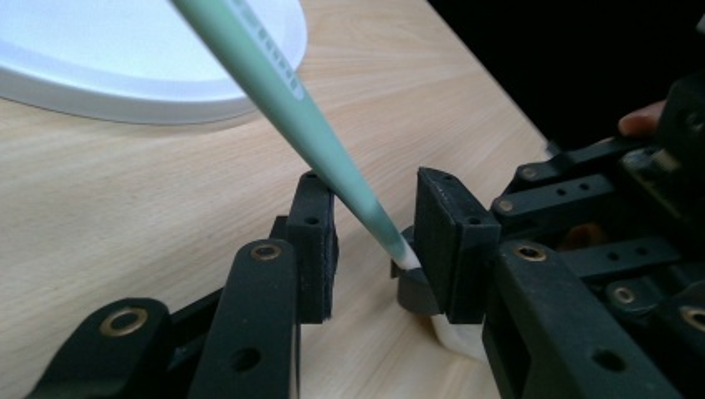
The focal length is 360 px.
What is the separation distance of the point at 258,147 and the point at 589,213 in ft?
0.458

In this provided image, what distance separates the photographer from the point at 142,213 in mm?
115

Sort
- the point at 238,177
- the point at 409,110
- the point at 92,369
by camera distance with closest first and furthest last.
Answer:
the point at 92,369 → the point at 238,177 → the point at 409,110

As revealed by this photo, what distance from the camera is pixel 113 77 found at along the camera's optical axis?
12.1 cm

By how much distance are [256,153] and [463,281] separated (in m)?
0.110

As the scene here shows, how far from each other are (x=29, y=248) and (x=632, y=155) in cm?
20.2

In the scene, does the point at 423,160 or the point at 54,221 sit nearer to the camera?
the point at 54,221

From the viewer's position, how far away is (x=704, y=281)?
112mm

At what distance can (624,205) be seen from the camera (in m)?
0.137

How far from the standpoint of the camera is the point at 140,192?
118 mm

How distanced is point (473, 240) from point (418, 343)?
0.322 ft

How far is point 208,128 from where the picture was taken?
0.148 metres

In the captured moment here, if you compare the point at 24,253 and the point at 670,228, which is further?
the point at 670,228

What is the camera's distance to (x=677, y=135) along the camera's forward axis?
0.396 ft

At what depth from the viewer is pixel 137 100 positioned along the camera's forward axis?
0.401 feet

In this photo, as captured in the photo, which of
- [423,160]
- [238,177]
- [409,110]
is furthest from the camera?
[409,110]

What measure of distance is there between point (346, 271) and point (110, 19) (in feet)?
0.439

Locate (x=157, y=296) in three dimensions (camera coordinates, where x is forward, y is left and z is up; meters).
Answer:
(0.105, 0.057, -0.029)

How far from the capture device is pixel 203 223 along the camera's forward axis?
0.126 meters

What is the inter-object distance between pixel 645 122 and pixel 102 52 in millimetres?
206

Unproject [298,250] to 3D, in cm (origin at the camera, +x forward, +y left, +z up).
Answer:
(7.6, 1.1, -1.1)

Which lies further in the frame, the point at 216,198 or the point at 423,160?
the point at 423,160

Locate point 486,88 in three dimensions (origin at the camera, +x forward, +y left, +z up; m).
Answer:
(0.417, -0.158, 0.128)
